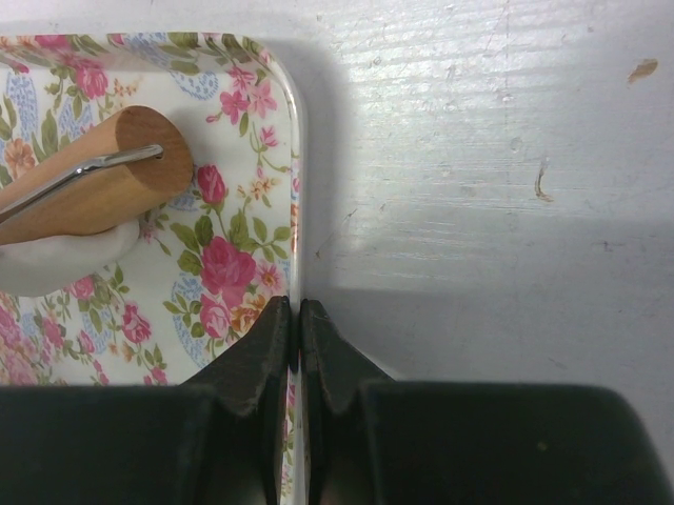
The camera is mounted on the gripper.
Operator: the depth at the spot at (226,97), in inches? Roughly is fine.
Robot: Relative to the camera, the spot at (226,97) sits at a depth of 5 inches.
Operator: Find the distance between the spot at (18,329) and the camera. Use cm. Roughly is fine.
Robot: The distance from the camera to the spot at (18,329) is 24 centimetres.
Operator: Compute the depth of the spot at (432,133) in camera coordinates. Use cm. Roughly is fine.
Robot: Seen from the camera, the spot at (432,133) lies at a depth of 12 centimetres.
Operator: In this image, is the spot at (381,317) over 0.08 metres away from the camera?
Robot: yep
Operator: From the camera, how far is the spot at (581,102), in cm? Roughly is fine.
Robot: Along the camera's viewing axis, the spot at (581,102) is 10 centimetres out.
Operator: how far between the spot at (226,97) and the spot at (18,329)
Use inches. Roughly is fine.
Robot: The spot at (18,329) lies at a distance from the spot at (226,97) of about 8 inches.
